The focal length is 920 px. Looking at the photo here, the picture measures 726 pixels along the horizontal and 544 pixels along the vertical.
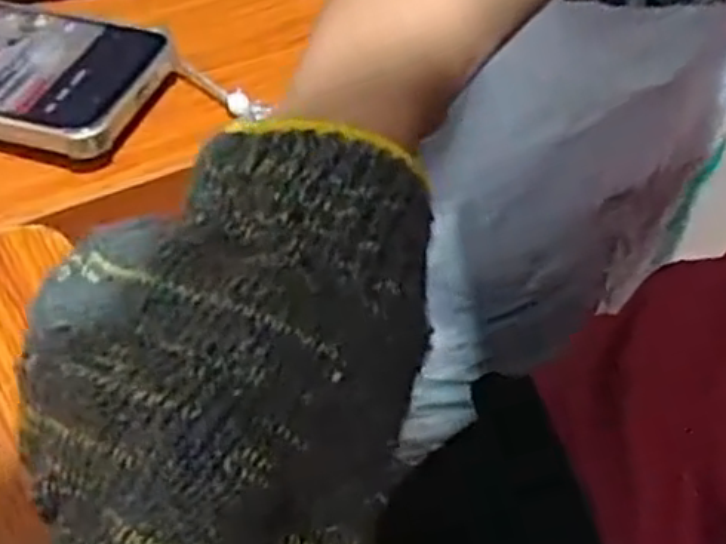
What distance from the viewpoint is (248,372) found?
6.72 inches

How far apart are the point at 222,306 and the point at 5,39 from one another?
0.878ft

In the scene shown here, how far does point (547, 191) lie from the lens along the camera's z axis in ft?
1.535

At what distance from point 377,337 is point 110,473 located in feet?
0.194

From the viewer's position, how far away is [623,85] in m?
0.405

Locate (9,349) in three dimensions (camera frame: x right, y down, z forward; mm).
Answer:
(-117, 25, 294)

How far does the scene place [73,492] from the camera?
170mm

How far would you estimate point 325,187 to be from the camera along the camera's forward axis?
20.4 centimetres

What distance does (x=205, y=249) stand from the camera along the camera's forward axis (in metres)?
0.191

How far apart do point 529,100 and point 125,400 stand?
297 millimetres

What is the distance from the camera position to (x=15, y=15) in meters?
0.404

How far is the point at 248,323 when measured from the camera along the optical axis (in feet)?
0.575

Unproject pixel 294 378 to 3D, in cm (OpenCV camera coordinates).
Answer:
(-1.3, 2.0, 17.4)

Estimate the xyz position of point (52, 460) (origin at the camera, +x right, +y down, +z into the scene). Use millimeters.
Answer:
(-61, 37, 173)

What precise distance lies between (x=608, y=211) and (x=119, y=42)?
26.7 cm

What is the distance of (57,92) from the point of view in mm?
366

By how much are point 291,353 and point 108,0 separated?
326 millimetres
